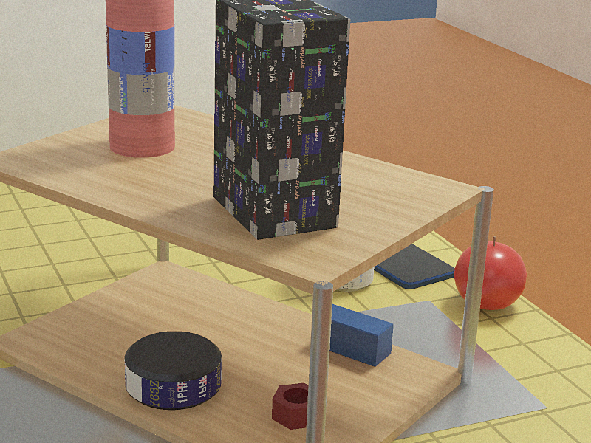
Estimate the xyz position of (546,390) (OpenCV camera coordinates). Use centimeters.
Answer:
(23.2, 15.6, 102.0)

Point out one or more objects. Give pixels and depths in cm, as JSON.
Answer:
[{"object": "can", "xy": [173, 370], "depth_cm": 93.9}, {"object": "block", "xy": [360, 336], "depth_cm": 102.3}]

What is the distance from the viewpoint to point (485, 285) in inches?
44.37

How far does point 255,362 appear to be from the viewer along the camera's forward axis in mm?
1025

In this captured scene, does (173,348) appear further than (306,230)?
Yes

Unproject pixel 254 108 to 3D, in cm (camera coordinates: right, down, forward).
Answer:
(-3.0, -8.3, 80.3)

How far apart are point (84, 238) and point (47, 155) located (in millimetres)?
317

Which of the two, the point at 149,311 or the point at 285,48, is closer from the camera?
the point at 285,48

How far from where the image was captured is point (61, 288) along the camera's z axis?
46.17 inches

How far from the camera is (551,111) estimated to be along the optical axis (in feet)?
15.309

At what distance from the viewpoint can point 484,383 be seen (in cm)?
102.5

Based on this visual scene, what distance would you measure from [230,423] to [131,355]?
107 millimetres

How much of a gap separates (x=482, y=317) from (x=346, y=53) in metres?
0.438

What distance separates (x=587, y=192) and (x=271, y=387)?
2.999m

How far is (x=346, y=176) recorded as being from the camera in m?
0.968

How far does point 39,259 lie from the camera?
123.6cm

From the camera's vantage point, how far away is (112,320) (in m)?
1.089
